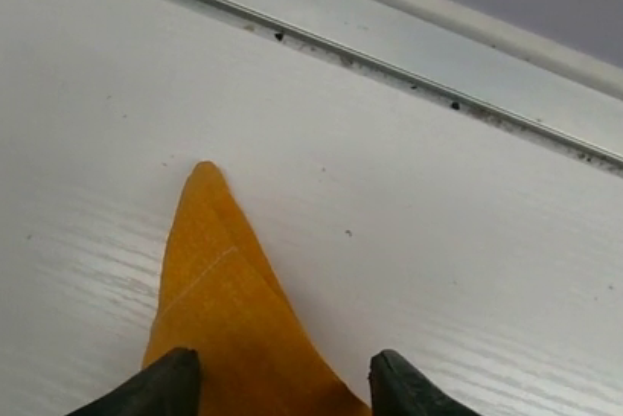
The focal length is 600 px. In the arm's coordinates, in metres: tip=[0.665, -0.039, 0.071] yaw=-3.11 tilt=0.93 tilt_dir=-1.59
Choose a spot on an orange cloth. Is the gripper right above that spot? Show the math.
Orange cloth: at (273, 398)
Spot straight below the gripper: (280, 350)
Error right in the image ≈ -0.002 m
Error up in the image ≈ -0.014 m
Image right, in the arm's axes = (cos(yaw), sin(yaw)) = (cos(-3.11), sin(-3.11)) = (-1.000, -0.032)
Image up, in the arm's axes = (-sin(yaw), cos(yaw)) = (0.032, -1.000)
Move = error right * image right + error up * image up = -0.002 * (-1.000, -0.032) + (-0.014) * (0.032, -1.000) = (0.002, 0.014) m
Goal = tip + move = (0.665, -0.039) + (0.002, 0.014) = (0.667, -0.025) m
Distance to move = sqrt(0.002^2 + 0.014^2) = 0.014 m
Lined up (within 0.02 m)? 0.014 < 0.02, so yes
